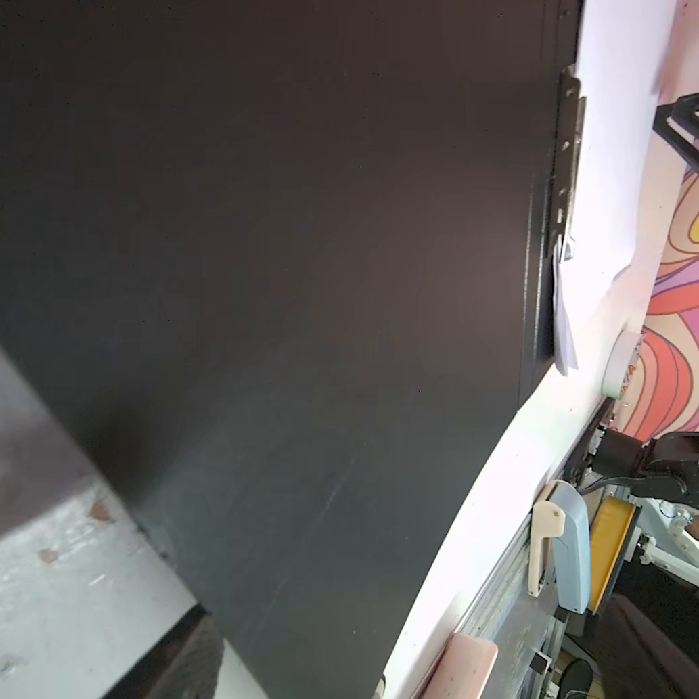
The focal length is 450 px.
**Does the black cover at pixel [277, 255] appear on the left or right relative to the tool tip?**
left

**Does the TCP fall short of the black cover at pixel [277, 255] after 2.7 inches along its heading?**
nope

**Please tell me how far I should go up or down in the gripper's own frame to center on the black cover at pixel [277, 255].**
2.5 inches up

